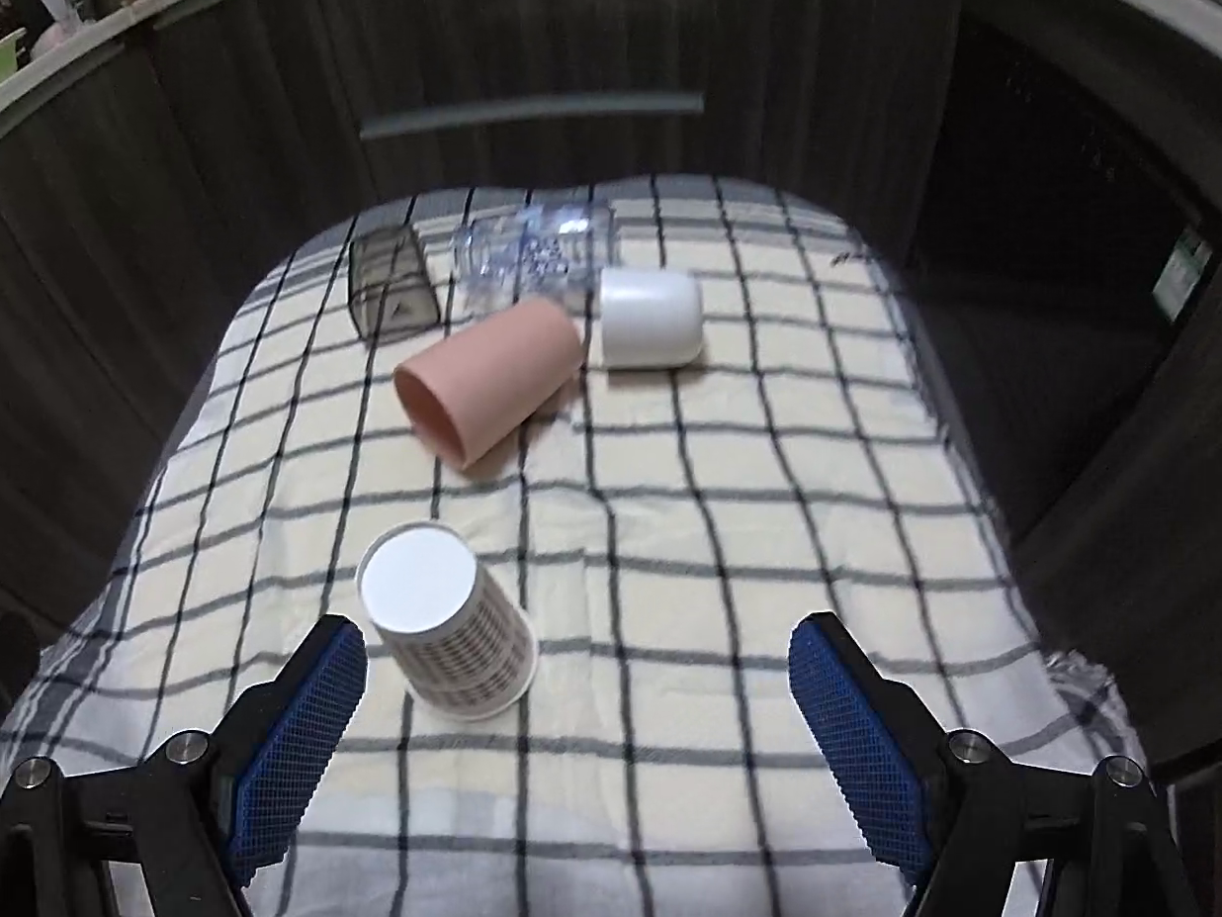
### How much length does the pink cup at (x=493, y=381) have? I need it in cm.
12.1 cm

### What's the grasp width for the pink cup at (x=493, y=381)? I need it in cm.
6.8 cm

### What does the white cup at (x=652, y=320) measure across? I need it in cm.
6.5 cm

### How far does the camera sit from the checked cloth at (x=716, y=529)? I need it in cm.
32.9 cm

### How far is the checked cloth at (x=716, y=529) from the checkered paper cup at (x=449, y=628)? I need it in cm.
16.8 cm

